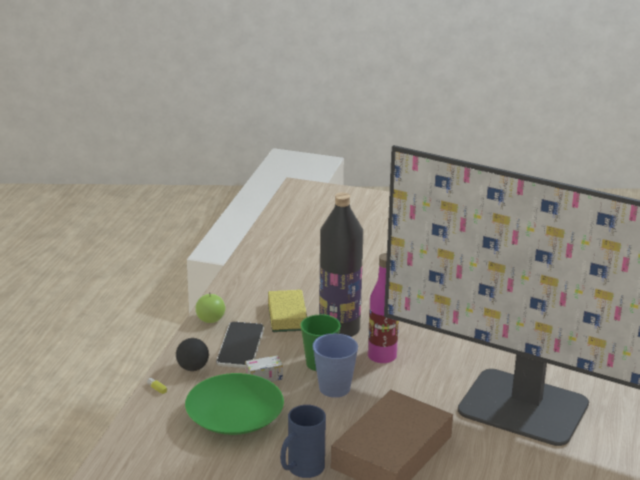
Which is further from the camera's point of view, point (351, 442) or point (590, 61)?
point (590, 61)

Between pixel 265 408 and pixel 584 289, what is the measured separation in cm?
63.5

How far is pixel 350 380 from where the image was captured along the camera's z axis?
237.2cm

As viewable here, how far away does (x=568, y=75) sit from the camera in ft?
15.532

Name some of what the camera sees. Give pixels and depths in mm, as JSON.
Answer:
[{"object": "bottle", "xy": [341, 266], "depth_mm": 2469}, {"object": "bowl", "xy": [234, 403], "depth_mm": 2350}]

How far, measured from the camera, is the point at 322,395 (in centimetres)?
238.2

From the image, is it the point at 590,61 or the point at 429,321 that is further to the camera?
the point at 590,61

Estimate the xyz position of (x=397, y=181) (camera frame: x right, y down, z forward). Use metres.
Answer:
(0.142, -0.107, 2.261)

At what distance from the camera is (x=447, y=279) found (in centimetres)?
230.3

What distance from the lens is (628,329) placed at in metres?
2.169

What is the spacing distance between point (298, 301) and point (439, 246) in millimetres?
447

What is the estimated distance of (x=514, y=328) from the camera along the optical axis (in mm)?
2281

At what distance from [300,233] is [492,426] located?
0.828 meters

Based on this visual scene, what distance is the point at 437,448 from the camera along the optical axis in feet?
7.325

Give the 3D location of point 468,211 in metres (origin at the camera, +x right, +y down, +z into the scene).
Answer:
(0.268, -0.051, 2.217)

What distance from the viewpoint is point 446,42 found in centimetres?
466.6

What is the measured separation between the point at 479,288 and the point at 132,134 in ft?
9.218

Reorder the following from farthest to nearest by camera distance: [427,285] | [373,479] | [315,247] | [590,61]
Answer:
[590,61] > [315,247] > [427,285] > [373,479]
